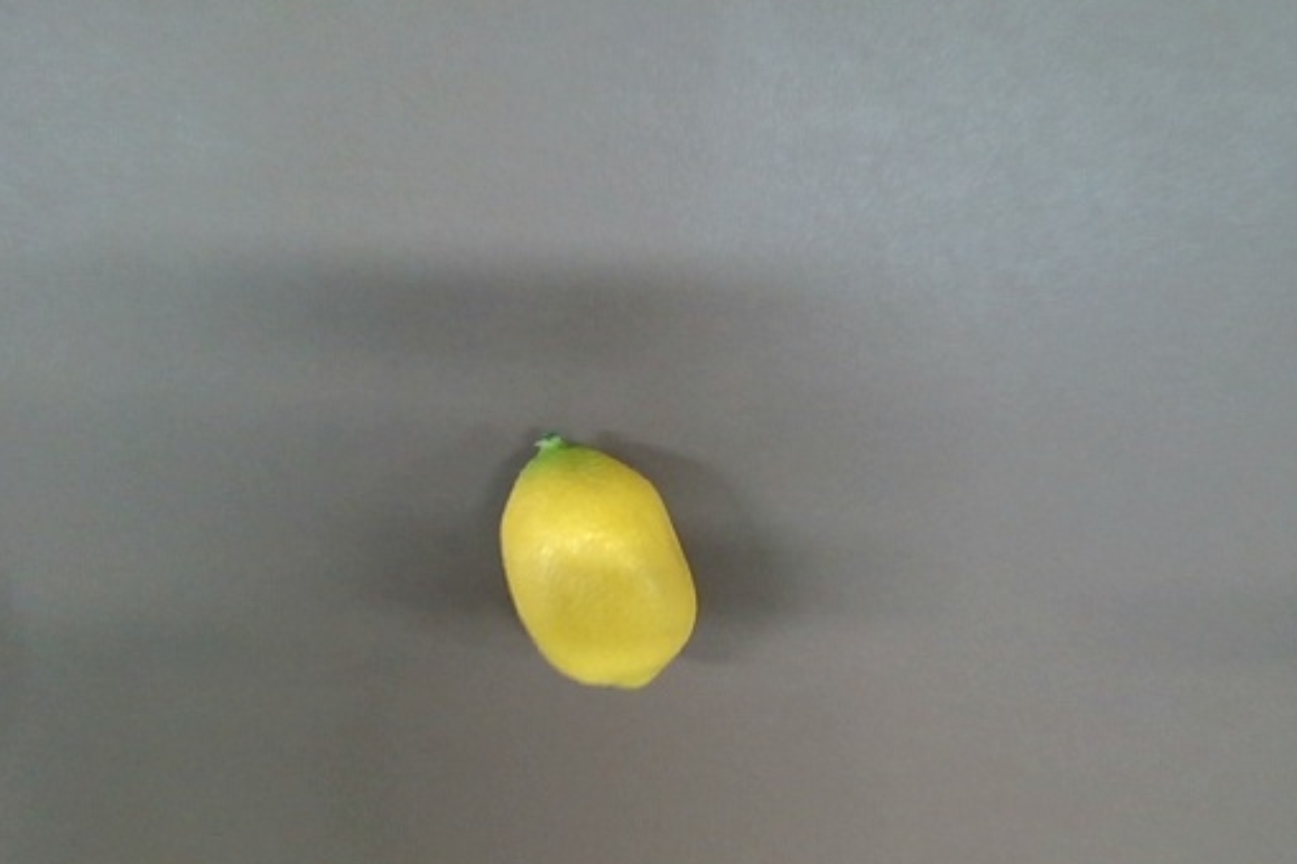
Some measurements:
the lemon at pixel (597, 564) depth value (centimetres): 32.6
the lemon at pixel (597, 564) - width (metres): 0.061
